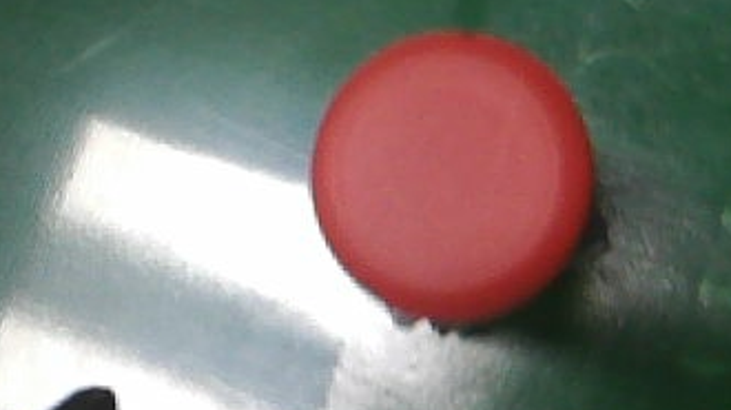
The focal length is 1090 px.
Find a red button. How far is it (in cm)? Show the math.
Pixel: (457, 176)
Edge pixels: (352, 73), (557, 278)
Span in pixels = sqrt((557 - 352)**2 + (278 - 73)**2) = 290 px
Actual span ~ 4.0 cm
Depth = focal length * actual span / span in pixels = 1090 * 4.0 / 290 = 15.0 cm
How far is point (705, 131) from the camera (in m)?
0.214
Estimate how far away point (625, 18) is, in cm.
21.9
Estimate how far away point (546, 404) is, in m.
0.210
